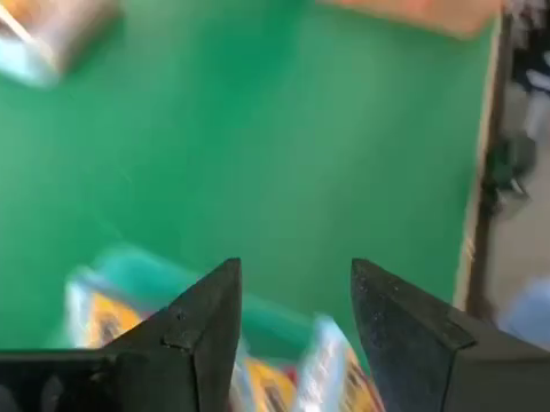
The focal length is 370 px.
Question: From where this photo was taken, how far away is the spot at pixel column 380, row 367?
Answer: 85 mm

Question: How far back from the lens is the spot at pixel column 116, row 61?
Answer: 419 mm

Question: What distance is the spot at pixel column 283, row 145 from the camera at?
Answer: 395 mm

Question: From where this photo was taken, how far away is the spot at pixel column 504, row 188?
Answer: 391 mm

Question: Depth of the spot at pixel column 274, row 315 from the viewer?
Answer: 320 mm

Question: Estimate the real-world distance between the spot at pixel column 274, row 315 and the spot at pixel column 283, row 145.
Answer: 175 mm

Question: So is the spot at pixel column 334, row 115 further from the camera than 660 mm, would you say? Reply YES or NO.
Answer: NO

